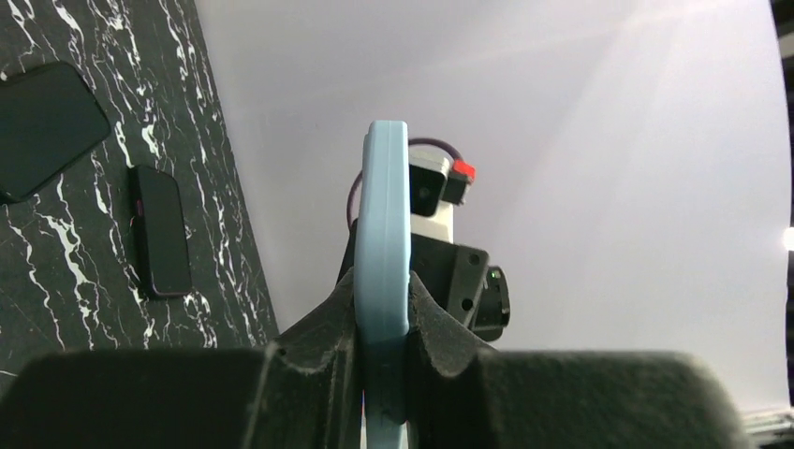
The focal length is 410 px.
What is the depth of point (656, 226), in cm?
73.5
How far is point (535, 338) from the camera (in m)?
0.784
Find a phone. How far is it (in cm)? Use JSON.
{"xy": [158, 222], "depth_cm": 45.4}
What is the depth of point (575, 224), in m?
0.746
